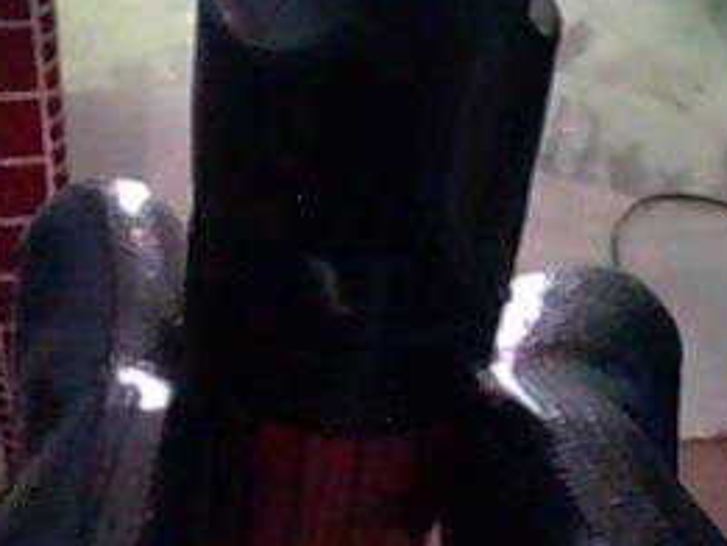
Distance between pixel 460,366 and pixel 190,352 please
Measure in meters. roughly 0.020 meters
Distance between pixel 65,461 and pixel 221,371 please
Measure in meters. roughly 0.015 meters
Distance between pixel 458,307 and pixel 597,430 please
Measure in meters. roughly 0.012 meters
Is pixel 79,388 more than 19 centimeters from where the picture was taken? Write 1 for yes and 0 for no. 0
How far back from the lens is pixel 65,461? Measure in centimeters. roughly 7.1 centimeters
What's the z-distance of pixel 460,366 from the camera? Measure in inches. roughly 3.2 inches
